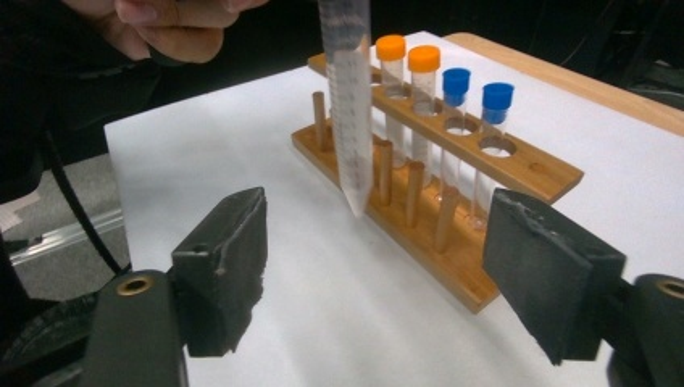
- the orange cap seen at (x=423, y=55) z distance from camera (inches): 9
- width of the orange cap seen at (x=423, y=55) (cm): 2
